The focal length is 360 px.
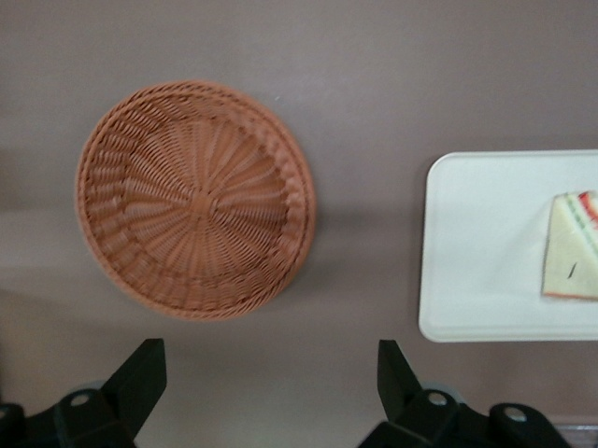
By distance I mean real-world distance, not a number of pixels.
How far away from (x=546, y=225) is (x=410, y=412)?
48.6cm

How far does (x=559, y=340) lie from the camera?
0.52m

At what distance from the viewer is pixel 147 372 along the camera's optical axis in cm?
13.1

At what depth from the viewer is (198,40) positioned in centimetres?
44.2

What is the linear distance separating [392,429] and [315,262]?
418 millimetres

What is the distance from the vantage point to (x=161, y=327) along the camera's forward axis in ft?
1.75

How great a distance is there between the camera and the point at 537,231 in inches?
19.00

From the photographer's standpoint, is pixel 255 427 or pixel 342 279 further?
pixel 255 427

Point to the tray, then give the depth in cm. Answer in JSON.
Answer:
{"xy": [476, 243], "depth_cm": 48.9}

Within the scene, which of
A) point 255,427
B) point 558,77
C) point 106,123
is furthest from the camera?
point 255,427

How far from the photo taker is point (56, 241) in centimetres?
50.7

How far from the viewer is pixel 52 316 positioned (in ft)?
1.75

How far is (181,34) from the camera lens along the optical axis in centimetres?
44.1

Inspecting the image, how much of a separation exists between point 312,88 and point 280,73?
0.04 metres

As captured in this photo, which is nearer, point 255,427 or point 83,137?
point 83,137

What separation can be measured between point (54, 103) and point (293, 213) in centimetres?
33.9

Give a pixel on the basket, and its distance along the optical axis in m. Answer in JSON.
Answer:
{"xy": [196, 201], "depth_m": 0.476}

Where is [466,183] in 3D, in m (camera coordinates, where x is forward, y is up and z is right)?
(0.470, 0.059, 0.215)

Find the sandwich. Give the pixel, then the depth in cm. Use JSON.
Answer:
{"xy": [572, 247], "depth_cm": 48.6}

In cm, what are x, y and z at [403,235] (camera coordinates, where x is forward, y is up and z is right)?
(49.1, -0.9, 13.8)
